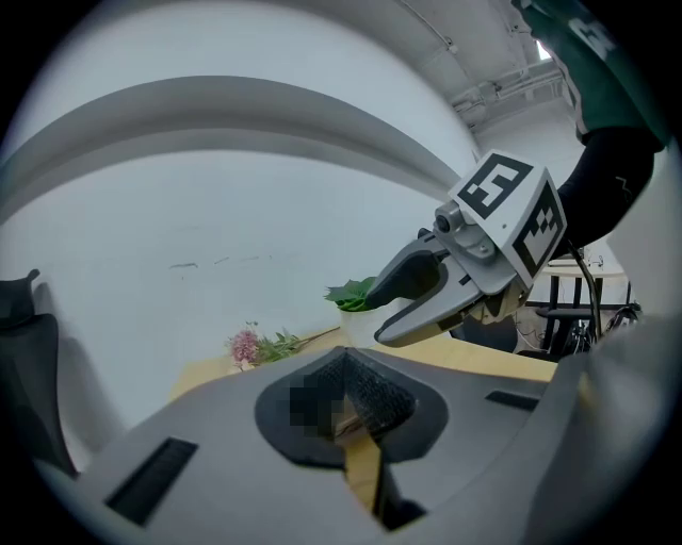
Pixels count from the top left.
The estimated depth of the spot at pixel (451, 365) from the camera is 24 cm.
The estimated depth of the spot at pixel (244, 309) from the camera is 39 cm.
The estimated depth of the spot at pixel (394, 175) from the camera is 73 cm.
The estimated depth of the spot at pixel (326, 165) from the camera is 52 cm.
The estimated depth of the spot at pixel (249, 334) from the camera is 27 cm.
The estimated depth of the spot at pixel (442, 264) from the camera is 13 cm.
